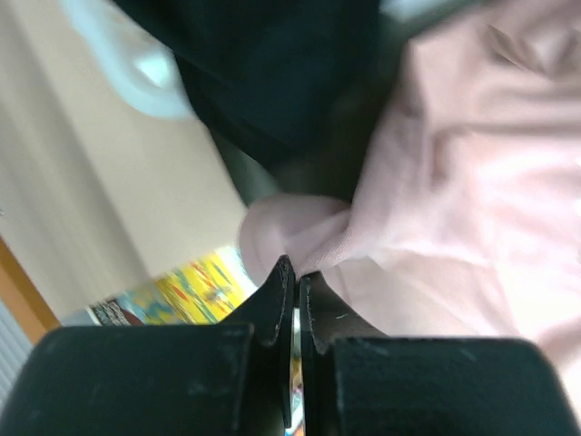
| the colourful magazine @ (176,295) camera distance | 12.0 inches |
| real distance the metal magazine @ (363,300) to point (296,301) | No metal magazine visible |
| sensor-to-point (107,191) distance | 10.8 inches |
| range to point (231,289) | 11.3 inches |
